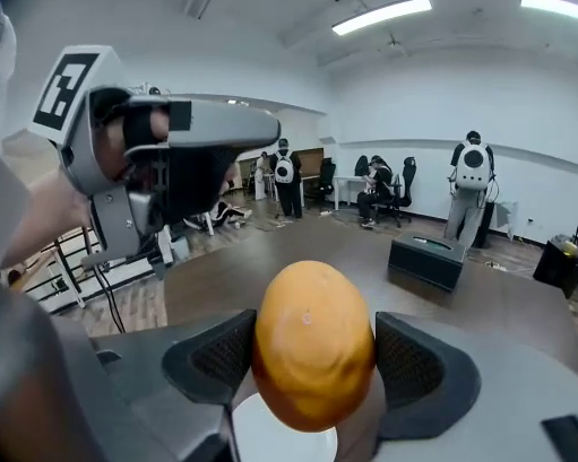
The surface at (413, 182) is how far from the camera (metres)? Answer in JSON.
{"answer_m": 2.944}
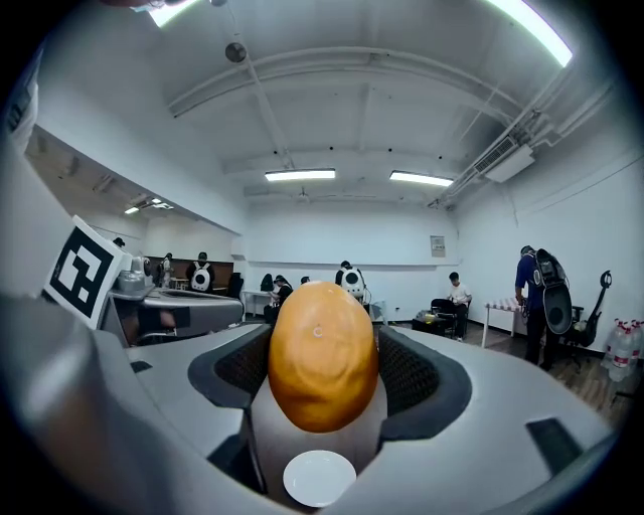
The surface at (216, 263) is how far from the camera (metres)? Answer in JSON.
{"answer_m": 4.615}
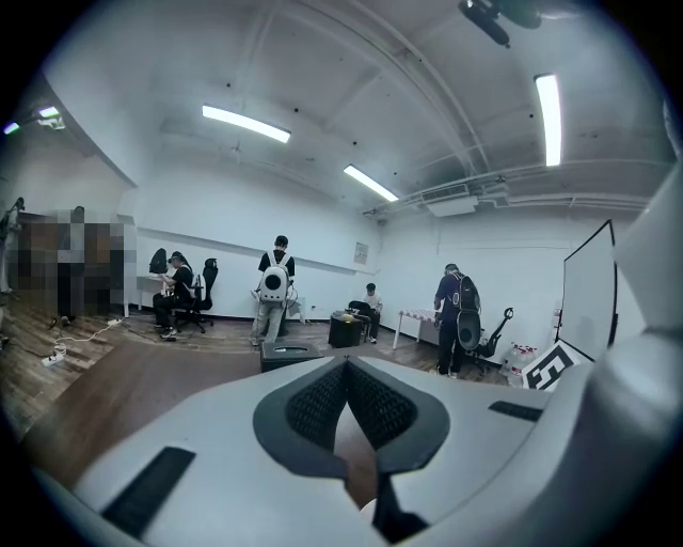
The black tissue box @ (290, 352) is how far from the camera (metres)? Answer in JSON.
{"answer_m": 0.559}
